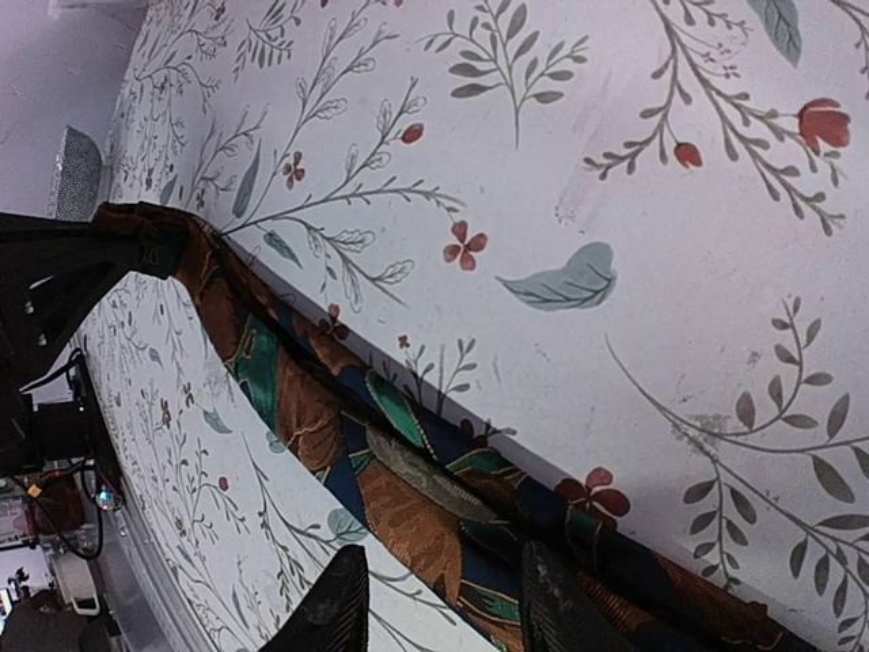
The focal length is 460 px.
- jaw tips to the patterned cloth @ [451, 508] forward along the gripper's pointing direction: 0.020 meters
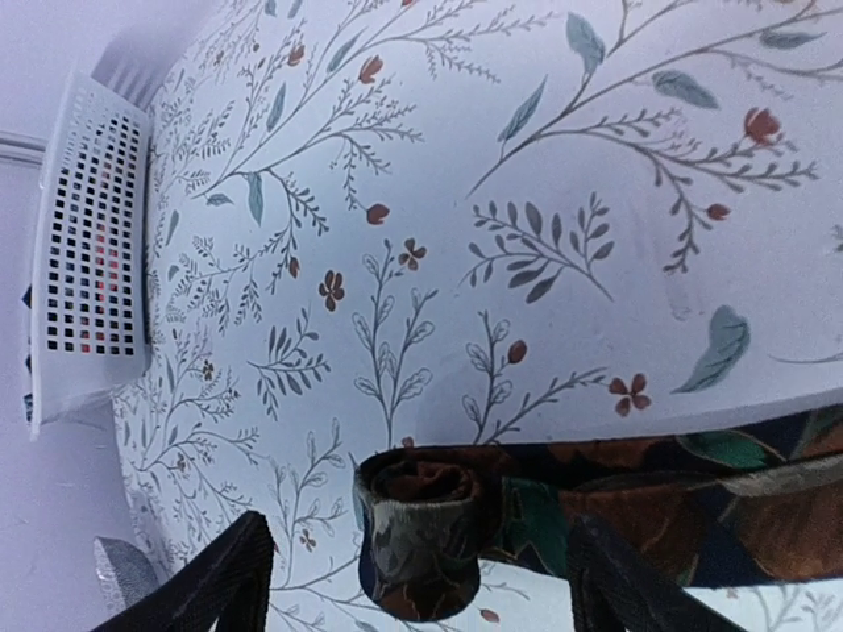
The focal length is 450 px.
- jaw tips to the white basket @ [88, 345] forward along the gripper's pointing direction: 0.174 meters
